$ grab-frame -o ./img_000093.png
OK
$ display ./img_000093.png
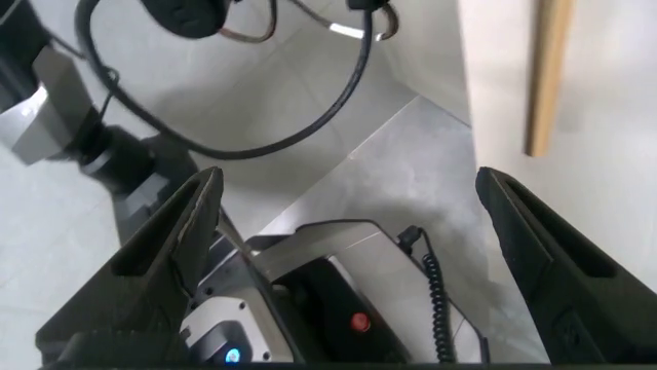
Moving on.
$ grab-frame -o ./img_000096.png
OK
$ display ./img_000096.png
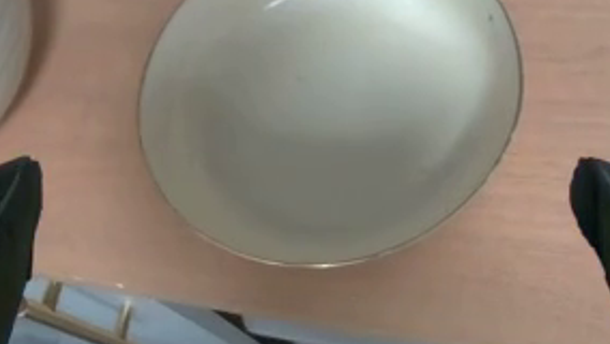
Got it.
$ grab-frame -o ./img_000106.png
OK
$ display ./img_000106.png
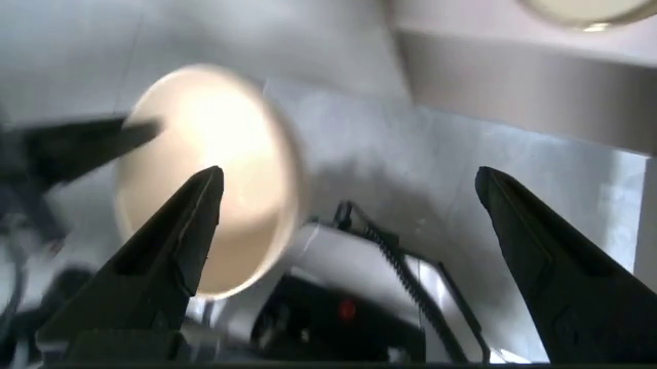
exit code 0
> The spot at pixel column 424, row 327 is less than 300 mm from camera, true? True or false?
false
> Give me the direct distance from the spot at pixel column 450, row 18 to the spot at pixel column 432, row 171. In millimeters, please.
441 mm
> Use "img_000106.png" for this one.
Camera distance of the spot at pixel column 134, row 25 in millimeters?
582 mm
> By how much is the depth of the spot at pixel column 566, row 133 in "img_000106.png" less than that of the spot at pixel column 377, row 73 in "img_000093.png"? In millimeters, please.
229 mm
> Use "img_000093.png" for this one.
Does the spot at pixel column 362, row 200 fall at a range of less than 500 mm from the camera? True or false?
false
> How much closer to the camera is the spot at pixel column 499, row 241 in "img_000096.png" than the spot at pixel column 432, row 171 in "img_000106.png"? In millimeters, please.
505 mm
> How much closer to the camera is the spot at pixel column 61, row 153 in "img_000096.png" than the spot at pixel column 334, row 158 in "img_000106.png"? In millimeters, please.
528 mm
